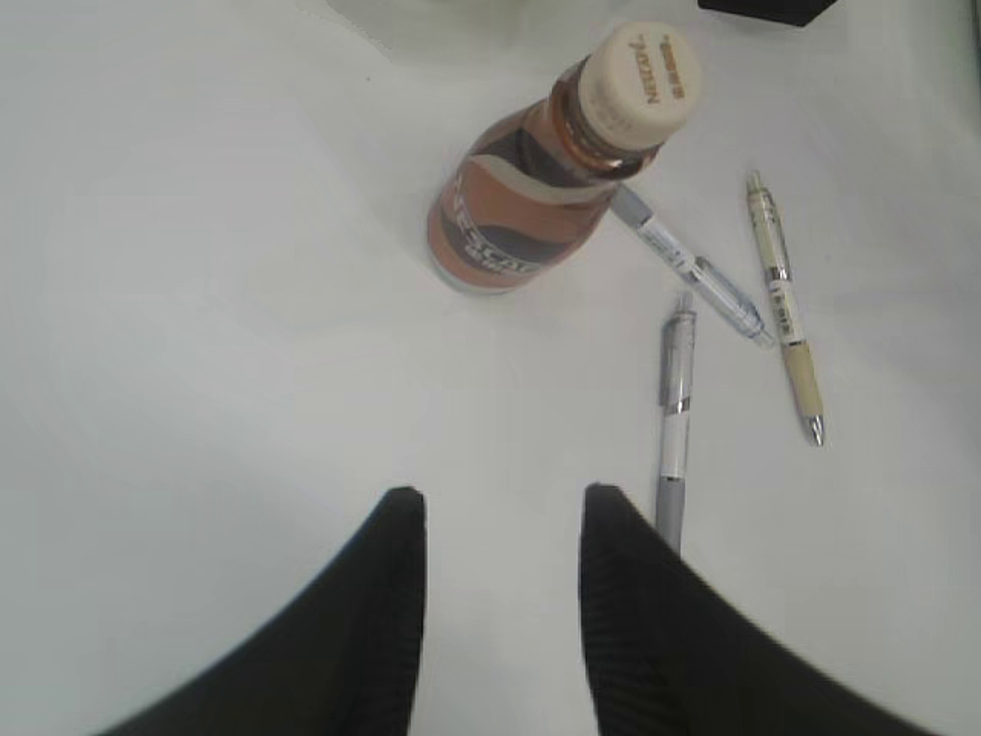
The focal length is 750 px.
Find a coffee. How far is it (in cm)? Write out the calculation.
Pixel: (537, 201)
Opposite edges: (516, 111), (613, 208)
Span in pixels = √((613 − 516)² + (208 − 111)²) = 137 px
True span ≈ 4.7 cm
Depth = focal length × true span / span in pixels = 750 × 4.7 / 137 = 25.7 cm
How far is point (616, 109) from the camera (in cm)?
20.3
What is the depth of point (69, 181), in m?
0.308
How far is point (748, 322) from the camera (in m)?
0.395
